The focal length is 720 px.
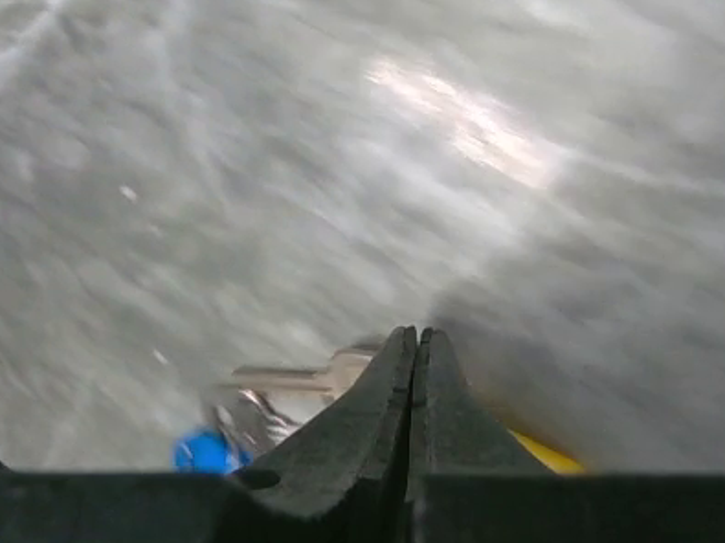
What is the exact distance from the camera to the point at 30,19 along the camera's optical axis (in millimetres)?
181

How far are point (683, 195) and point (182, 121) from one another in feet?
0.36

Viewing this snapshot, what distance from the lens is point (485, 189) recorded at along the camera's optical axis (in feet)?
0.47

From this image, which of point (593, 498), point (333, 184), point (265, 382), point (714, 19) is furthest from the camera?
point (265, 382)

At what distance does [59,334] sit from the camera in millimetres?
214

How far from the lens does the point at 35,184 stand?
0.20m

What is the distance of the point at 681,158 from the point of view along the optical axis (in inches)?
4.85

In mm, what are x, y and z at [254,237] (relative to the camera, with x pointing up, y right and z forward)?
(8, -25, 172)

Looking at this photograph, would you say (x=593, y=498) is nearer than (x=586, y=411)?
Yes

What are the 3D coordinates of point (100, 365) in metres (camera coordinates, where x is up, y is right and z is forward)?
(-0.026, -0.073, 0.210)

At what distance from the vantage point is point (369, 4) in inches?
5.54

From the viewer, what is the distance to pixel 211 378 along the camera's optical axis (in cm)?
19.2

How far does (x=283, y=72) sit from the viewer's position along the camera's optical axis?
0.506 feet

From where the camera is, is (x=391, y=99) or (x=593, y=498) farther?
(x=391, y=99)

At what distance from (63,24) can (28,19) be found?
1.1 centimetres

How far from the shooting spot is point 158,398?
0.670 ft

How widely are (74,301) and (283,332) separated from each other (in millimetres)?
67

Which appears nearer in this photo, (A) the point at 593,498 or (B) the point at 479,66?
(A) the point at 593,498

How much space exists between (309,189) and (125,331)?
0.07 meters

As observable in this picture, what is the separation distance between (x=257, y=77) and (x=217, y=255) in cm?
4.5

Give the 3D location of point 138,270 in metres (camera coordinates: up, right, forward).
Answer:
(0.000, -0.057, 0.192)

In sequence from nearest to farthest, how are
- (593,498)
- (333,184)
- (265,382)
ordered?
(593,498)
(333,184)
(265,382)

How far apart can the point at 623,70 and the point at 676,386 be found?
0.06 meters
